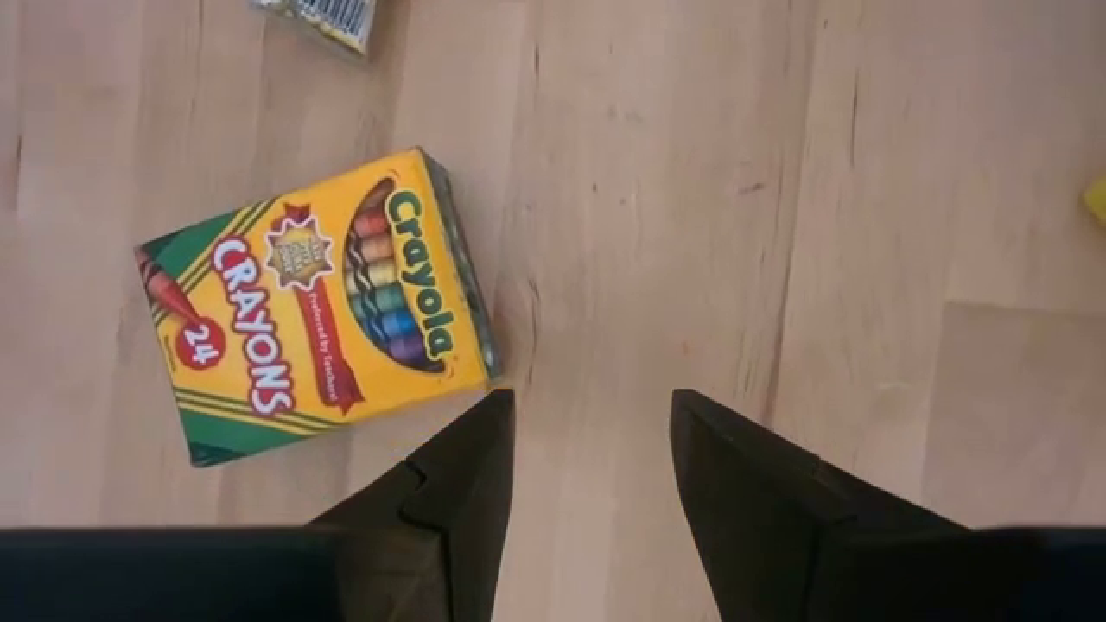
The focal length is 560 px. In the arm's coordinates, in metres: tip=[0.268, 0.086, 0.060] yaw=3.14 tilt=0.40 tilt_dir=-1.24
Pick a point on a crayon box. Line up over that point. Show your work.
Crayon box: at (313, 292)
Going straight down, the gripper lands at: (613, 376)
Gap right in the picture ≈ -0.087 m
Gap up in the picture ≈ 0.026 m
Picture right, in the arm's axes = (cos(yaw), sin(yaw)) = (cos(3.14), sin(3.14)) = (-1.000, 0.002)
Picture up, in the arm's axes = (-sin(yaw), cos(yaw)) = (-0.002, -1.000)
Move = gap right * picture right + gap up * picture up = -0.087 * (-1.000, 0.002) + 0.026 * (-0.002, -1.000) = (0.087, -0.026) m
Target = tip + move = (0.268, 0.086) + (0.087, -0.026) = (0.355, 0.060) m
Distance to move = sqrt(0.087^2 + (-0.026)^2) = 0.091 m
Already lined up (within 0.02 m)? 0.091 >= 0.02, so no
